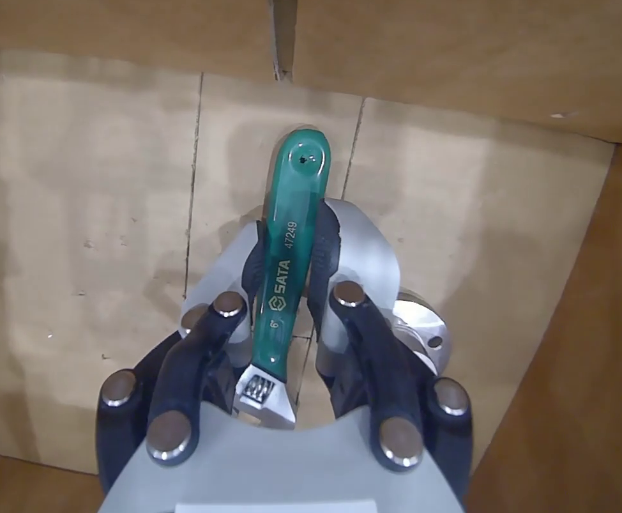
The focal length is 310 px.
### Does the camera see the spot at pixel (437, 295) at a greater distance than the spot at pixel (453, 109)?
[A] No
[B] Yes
[B]

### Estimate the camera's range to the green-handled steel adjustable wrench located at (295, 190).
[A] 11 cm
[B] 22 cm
[A]

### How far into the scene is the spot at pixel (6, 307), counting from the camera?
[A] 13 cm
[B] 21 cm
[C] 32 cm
[A]

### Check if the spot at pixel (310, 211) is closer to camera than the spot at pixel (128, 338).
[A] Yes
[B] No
[A]

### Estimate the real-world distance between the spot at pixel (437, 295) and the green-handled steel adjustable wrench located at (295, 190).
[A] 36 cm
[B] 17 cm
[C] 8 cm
[C]

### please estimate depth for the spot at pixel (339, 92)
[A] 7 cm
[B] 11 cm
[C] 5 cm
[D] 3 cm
[B]

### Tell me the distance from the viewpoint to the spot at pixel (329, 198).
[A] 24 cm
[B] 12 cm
[B]

